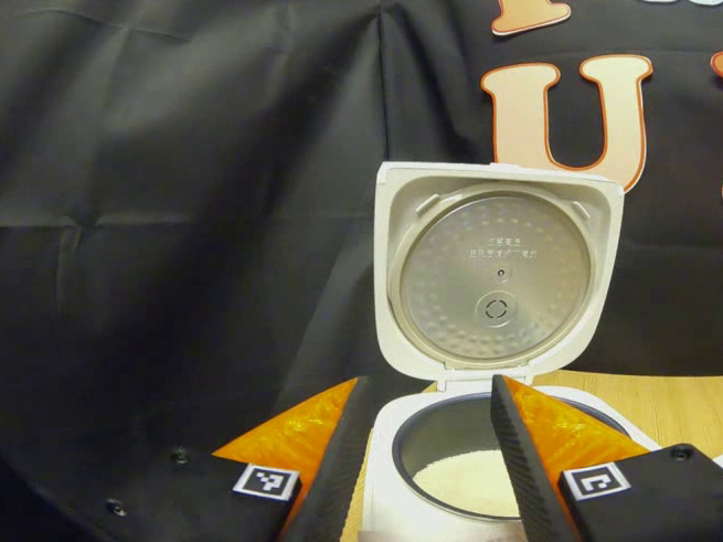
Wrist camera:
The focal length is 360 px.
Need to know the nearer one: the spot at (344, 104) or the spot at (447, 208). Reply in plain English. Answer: It looks like the spot at (447, 208) is nearer.
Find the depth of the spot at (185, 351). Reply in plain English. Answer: Close to 58.7 cm.
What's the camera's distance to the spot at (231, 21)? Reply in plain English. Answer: I'd say 54.8 cm.
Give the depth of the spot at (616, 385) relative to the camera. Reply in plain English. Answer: Maybe 50.8 cm.
